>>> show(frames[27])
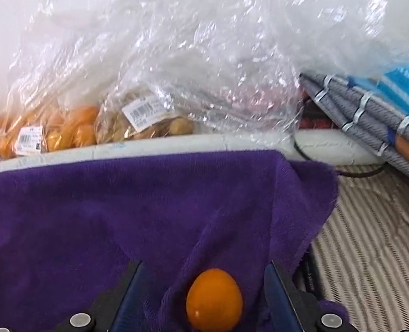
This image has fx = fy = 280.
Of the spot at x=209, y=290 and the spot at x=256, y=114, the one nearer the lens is the spot at x=209, y=290.
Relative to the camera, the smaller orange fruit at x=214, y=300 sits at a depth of thirteen centimetres.
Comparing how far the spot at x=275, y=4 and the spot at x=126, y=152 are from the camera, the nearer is the spot at x=275, y=4.
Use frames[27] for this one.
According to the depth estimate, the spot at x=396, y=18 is thirty-two centimetres from the camera.
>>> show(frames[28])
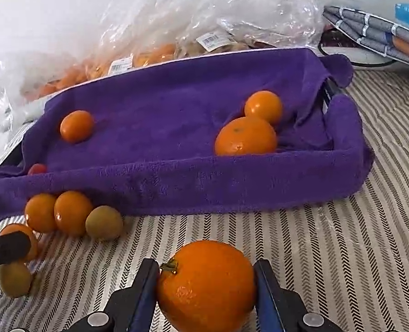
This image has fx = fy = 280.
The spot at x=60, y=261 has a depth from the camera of seventeen centimetres.
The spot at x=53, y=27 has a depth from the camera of forty-seven centimetres.
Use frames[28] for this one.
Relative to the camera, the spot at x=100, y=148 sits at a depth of twenty-seven centimetres.
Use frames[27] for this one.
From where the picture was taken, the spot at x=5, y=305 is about sixteen centimetres away.
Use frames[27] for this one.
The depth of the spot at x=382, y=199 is twenty-two centimetres.
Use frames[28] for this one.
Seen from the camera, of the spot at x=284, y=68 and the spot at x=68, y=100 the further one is the spot at x=68, y=100.
